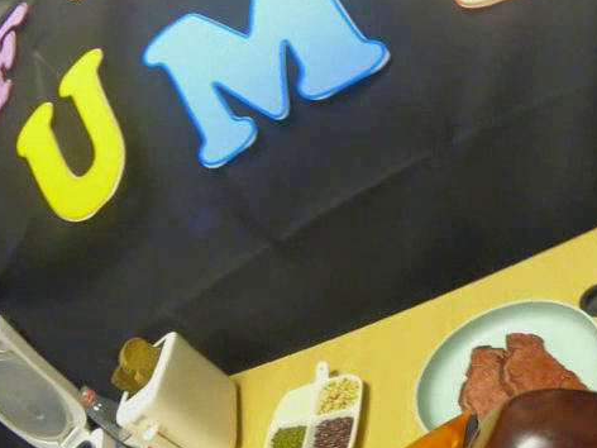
Prompt: Could you estimate how far the wooden spoon at pixel 574,441 is from the camera?
1: 4.4 centimeters
2: 2.8 centimeters
Response: 1

Prompt: Could you estimate how far point 166,129 is from the camera?
1: 14.3 centimeters
2: 68.9 centimeters
3: 31.4 centimeters
Response: 2

Prompt: Could you estimate how far point 258,404 is from the camera?
1: 60.4 centimeters
2: 43.0 centimeters
Response: 1

Prompt: Could you estimate how far point 282,382 is from the camera?
1: 29.0 centimeters
2: 13.8 centimeters
3: 6.5 centimeters
4: 61.3 centimeters
Response: 4

Prompt: Could you estimate how far point 530,244 is from the camera?
1: 57.2 centimeters
2: 28.4 centimeters
3: 7.0 centimeters
4: 14.1 centimeters
Response: 1

Prompt: Could you estimate how far point 375,427 is from the camera?
1: 26.6 centimeters
2: 40.6 centimeters
Response: 2

Prompt: How much distance separates the camera from point 220,48?
1: 6.6 centimeters
2: 29.3 centimeters
3: 61.9 centimeters
4: 13.8 centimeters
Response: 3

Prompt: How far back from the lens is point 525,136?
1: 11.1 centimeters
2: 23.9 centimeters
3: 51.5 centimeters
4: 5.2 centimeters
Response: 3

